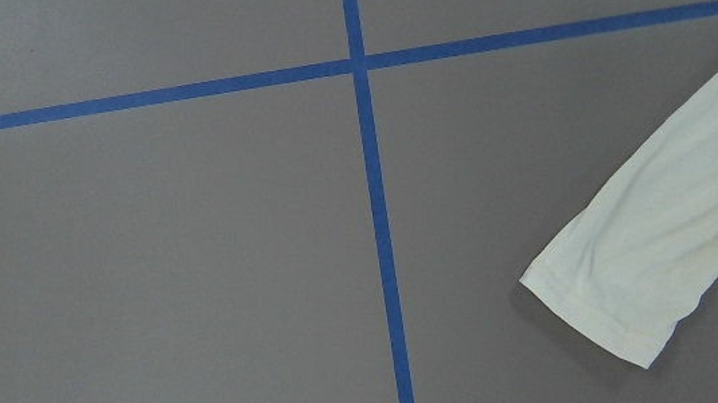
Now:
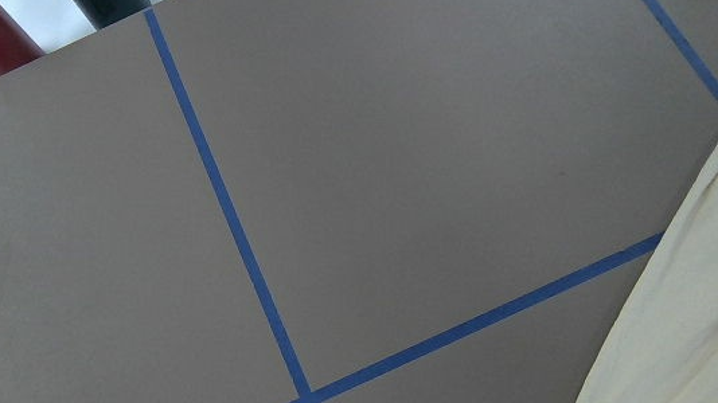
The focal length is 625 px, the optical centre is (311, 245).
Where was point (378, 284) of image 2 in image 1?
out of view
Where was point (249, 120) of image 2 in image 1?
out of view
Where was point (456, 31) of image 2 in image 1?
out of view
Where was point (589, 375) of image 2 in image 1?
[675, 113]
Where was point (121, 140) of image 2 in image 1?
out of view
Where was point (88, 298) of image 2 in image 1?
out of view
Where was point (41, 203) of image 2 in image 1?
out of view
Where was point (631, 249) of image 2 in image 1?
out of view
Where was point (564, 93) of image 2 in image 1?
out of view
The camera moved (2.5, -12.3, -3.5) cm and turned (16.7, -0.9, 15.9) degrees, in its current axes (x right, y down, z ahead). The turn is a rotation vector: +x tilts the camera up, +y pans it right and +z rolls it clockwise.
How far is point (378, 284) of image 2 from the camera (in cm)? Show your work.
Same point in image 1: out of view, so can't triangulate
Depth ≈ 49.8 cm
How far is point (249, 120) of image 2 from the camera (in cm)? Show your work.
Same point in image 1: out of view, so can't triangulate
Depth ≈ 55.5 cm
